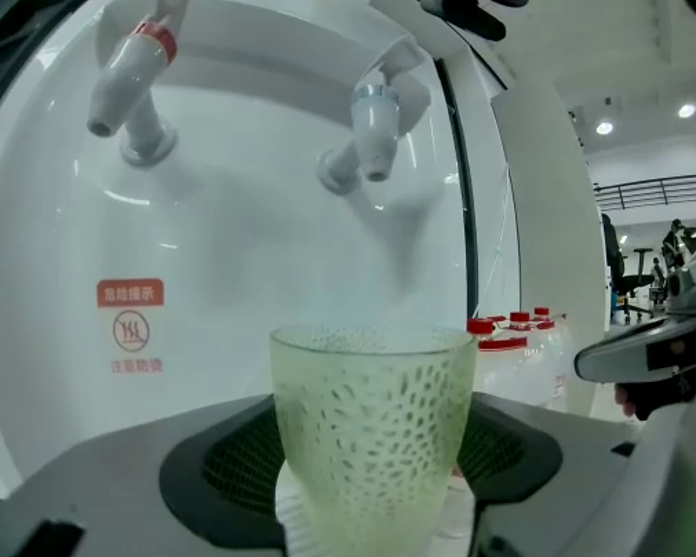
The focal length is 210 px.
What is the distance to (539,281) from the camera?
2.577ft

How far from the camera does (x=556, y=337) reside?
0.564m

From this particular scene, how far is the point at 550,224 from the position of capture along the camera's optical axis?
73.5cm

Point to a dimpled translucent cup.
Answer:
(371, 443)

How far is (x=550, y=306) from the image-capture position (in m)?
0.726

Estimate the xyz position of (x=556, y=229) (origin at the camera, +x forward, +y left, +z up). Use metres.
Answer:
(0.712, -0.985, 0.251)

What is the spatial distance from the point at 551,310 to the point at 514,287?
223 millimetres

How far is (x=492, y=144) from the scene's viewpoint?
3.220ft

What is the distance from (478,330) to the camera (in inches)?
15.58

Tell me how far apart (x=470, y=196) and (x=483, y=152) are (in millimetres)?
304

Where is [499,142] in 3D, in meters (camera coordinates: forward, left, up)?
(0.938, -0.883, 0.830)

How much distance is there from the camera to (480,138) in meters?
1.052

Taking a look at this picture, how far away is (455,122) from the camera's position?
3.901ft
